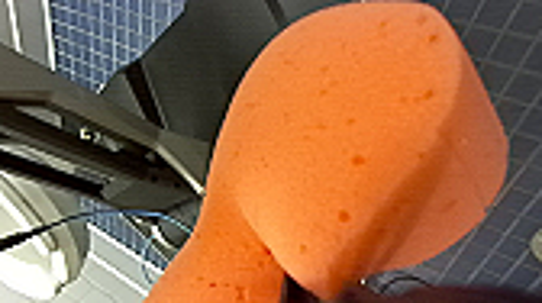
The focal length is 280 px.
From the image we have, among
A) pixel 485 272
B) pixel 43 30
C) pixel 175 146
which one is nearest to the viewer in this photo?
pixel 175 146

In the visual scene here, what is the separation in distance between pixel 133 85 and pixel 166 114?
84 mm

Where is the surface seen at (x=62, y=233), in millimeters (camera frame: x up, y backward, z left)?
(-182, -637, 456)

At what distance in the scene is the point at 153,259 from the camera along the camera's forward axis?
1.112m

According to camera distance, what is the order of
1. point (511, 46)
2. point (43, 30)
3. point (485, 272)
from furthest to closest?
point (43, 30) > point (485, 272) > point (511, 46)

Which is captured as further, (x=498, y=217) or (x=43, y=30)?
(x=43, y=30)

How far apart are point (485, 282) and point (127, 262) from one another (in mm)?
1223

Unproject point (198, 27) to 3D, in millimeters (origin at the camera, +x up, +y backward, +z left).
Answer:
(197, -436, 101)

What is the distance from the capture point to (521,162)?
0.532 m

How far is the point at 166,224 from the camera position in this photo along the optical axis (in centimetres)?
43.8

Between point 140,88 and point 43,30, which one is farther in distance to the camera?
point 43,30

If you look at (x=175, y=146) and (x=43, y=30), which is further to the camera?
(x=43, y=30)

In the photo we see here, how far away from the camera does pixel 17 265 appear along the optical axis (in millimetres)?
709

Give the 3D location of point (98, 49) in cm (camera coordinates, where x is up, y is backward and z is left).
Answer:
(35.4, -95.2, 56.0)

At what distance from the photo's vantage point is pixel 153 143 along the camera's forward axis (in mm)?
352

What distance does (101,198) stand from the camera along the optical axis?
0.380 metres

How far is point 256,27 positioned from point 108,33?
0.756m

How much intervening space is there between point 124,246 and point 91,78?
715mm

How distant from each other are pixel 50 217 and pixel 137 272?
645mm

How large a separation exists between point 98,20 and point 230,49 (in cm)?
74.7

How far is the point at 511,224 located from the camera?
57.4 cm

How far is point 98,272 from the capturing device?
3.732 feet

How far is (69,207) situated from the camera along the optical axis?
67.5 cm
